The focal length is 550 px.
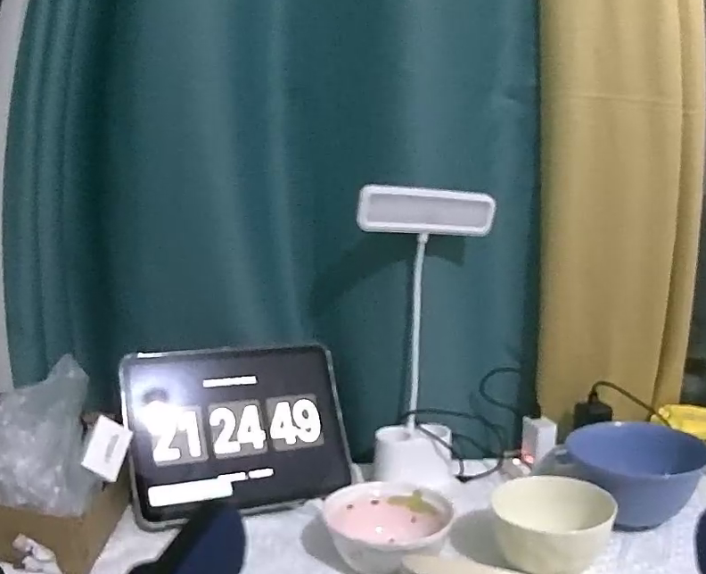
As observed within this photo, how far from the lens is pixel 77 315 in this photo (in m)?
0.646

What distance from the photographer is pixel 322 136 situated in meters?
0.649

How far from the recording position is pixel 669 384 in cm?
66.9

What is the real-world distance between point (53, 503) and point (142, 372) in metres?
0.183

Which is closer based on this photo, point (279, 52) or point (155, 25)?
point (155, 25)

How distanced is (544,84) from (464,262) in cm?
25.3

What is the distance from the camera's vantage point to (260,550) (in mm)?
479

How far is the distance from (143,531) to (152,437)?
98 mm

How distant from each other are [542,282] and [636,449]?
9.44 inches

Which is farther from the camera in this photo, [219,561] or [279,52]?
[279,52]

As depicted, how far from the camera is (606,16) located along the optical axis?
0.579 m

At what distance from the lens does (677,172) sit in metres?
0.600

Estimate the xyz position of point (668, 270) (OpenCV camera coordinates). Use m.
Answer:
(0.407, -0.031, 0.631)

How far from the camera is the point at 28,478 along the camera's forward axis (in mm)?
396

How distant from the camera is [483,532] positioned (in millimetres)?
509

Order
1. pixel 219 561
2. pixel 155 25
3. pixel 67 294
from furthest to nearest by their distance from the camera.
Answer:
pixel 67 294 > pixel 155 25 > pixel 219 561

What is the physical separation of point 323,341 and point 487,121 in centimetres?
34.3

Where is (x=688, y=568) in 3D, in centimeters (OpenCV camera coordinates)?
(30.5, 26.0, 39.0)

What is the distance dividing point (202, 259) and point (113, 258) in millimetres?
118

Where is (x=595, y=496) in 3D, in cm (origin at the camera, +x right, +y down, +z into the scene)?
(22.6, 19.8, 45.5)

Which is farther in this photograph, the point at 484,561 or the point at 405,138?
the point at 405,138

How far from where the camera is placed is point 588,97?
602mm

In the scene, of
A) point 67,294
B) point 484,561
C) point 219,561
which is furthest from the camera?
point 67,294
